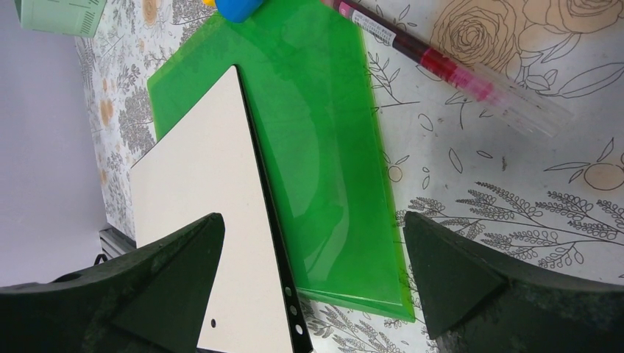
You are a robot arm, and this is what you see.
By my estimate, the spot at pixel (70, 270) is 716 millimetres from the camera.
The spot at pixel (408, 289) appears at a camera distance of 187 millimetres.
Looking through the camera, the spot at pixel (543, 238) is about 137 millimetres away.
Between the spot at pixel (139, 17) and the spot at pixel (375, 213), the one more in the foreground is the spot at pixel (375, 213).
